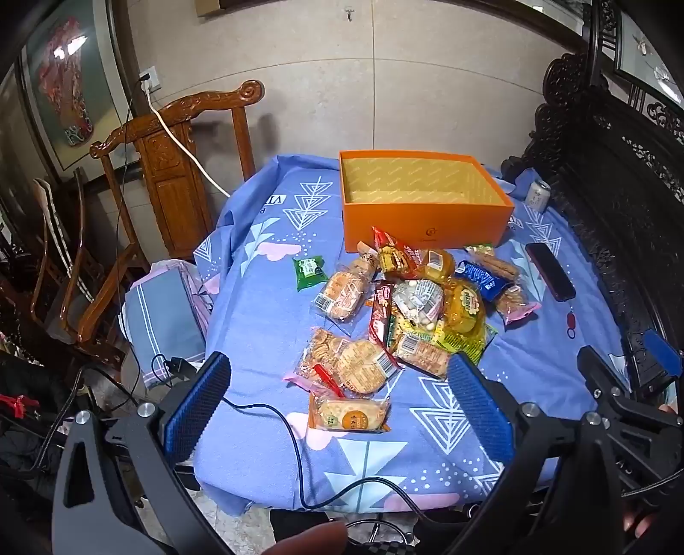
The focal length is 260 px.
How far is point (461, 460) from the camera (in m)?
0.265
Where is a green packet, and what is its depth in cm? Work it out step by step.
Location: (307, 268)
Edges: (295, 275), (323, 271)
Size in the image = √((323 − 295)² + (275 − 271)²) = 28 px
True size ≈ 4.7 cm
Distance = focal length × true size ÷ size in the image = 260 × 4.7 ÷ 28 = 43.6 cm
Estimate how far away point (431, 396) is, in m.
0.326
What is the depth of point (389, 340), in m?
0.374
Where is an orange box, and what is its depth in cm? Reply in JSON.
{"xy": [443, 211], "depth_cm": 42.2}
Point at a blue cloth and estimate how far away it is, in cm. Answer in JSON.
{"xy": [431, 454], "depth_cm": 27.6}
